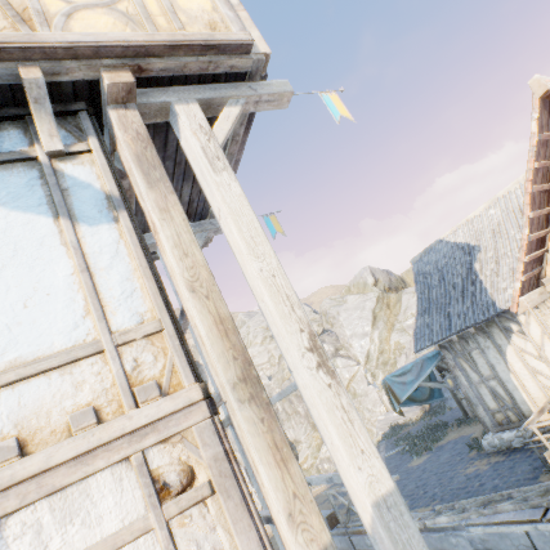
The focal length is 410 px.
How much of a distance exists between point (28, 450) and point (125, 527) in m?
0.77

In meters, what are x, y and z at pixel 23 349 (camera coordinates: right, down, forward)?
(-1.71, 0.51, 2.91)

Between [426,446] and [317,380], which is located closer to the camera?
[317,380]

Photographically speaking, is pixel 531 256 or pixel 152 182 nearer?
pixel 152 182

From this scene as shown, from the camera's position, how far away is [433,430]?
1762 cm

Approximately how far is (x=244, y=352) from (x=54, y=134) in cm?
247

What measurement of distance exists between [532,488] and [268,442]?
8.23m

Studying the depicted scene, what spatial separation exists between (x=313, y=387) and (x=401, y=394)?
1327 centimetres

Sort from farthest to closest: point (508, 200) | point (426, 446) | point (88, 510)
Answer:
1. point (426, 446)
2. point (508, 200)
3. point (88, 510)

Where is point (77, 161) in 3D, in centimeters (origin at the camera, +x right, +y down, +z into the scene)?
(-172, -100, 368)

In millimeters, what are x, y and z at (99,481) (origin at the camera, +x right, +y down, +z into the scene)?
(-1103, 1304, 2697)

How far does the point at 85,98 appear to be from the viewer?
3.91m

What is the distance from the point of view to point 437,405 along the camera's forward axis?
2233 centimetres

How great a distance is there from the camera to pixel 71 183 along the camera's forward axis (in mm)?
3570

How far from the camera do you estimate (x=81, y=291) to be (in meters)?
3.19

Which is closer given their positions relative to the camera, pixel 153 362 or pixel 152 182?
pixel 153 362

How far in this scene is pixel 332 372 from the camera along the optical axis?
10.7 feet

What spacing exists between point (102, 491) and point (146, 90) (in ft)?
11.3

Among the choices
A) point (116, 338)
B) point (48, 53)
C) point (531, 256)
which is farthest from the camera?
point (531, 256)

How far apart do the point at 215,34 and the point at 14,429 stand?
3.74 m

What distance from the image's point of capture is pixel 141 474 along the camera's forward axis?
8.99 ft

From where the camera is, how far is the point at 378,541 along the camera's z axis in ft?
9.67

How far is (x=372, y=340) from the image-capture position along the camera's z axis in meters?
35.1
